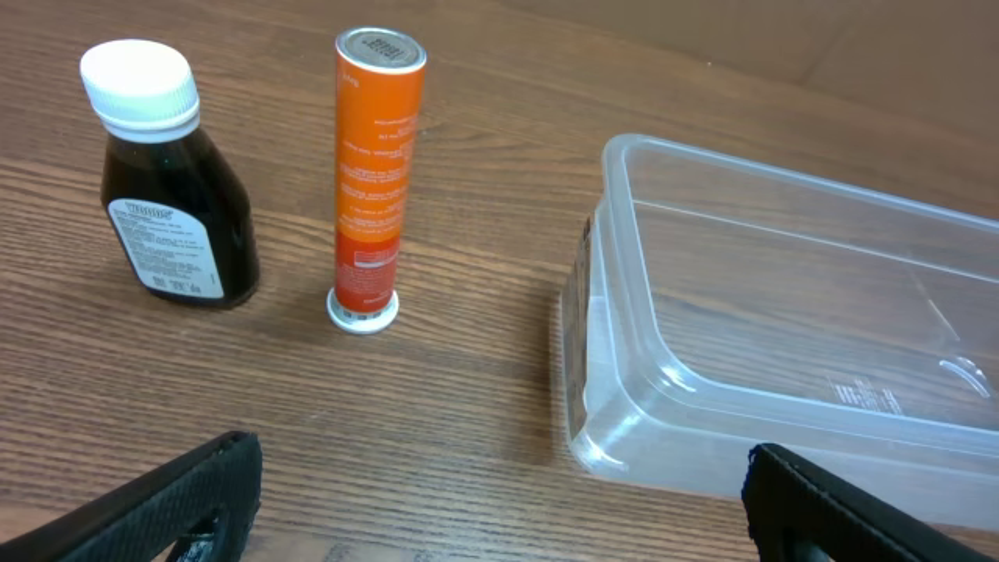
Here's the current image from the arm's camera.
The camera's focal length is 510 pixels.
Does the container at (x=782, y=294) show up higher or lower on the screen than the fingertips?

higher

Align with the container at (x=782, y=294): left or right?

right

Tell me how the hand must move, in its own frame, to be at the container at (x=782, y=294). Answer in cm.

right by 17.2 centimeters; down by 7.0 centimeters; forward by 20.4 centimeters

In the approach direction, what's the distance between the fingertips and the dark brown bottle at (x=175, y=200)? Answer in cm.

10.6 centimeters

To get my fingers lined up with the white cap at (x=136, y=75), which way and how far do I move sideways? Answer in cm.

left by 11.3 centimeters

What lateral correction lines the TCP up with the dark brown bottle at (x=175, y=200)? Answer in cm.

left by 11.8 centimeters

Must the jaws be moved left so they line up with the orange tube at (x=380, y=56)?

yep

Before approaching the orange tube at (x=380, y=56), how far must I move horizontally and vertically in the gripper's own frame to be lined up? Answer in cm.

left by 3.6 centimeters; up by 6.6 centimeters

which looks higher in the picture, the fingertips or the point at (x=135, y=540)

the fingertips

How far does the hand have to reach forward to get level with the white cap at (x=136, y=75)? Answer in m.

0.098 meters

